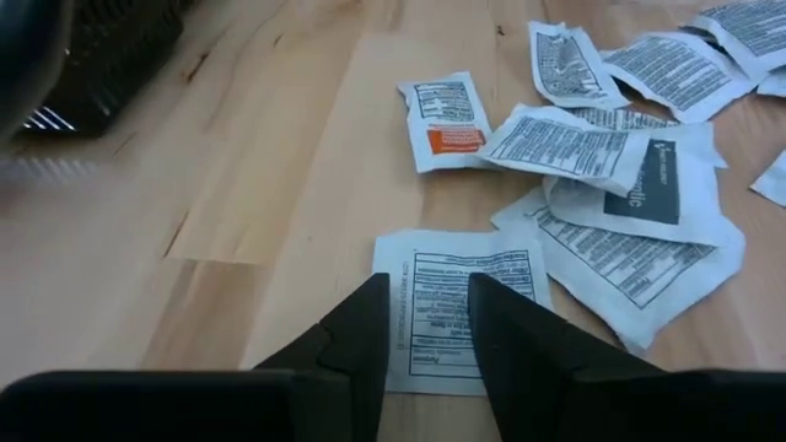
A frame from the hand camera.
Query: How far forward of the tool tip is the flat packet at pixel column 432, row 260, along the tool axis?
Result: Looks like 1.2 cm.
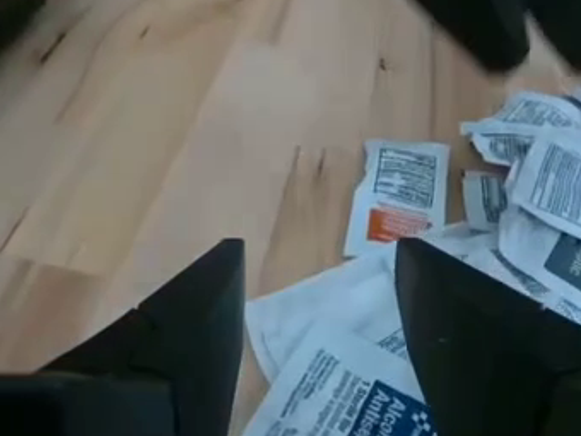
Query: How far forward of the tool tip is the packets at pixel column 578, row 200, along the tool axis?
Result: Looks like 7.8 cm.
